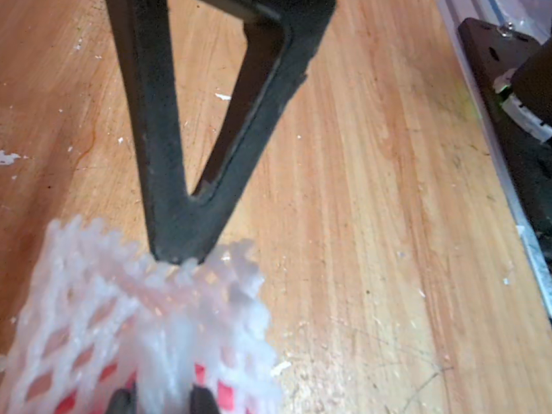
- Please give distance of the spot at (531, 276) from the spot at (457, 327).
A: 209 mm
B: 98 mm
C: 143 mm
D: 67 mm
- D
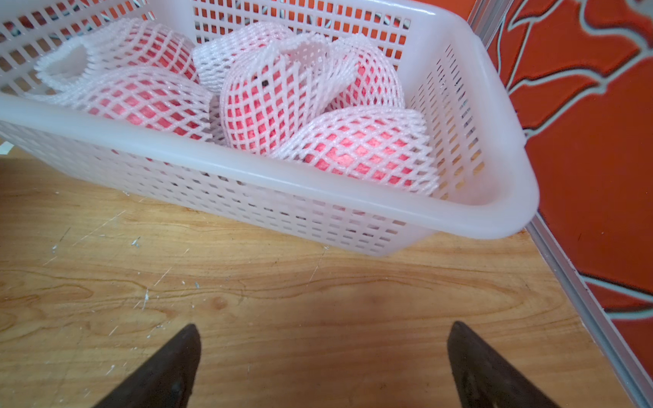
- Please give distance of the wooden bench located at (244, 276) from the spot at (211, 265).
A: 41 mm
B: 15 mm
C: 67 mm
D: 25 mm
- D
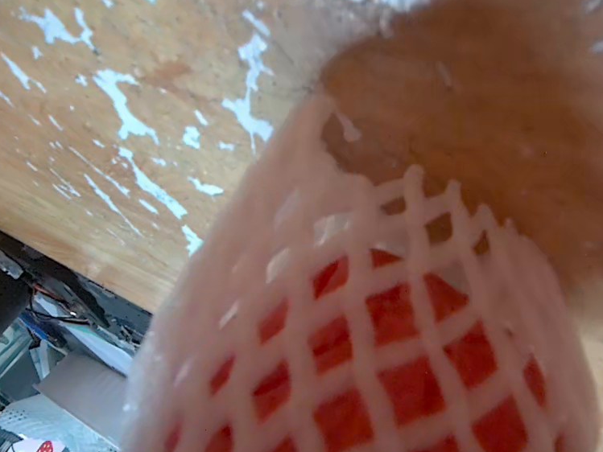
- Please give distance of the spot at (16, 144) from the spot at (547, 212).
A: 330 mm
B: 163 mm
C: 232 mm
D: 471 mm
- C
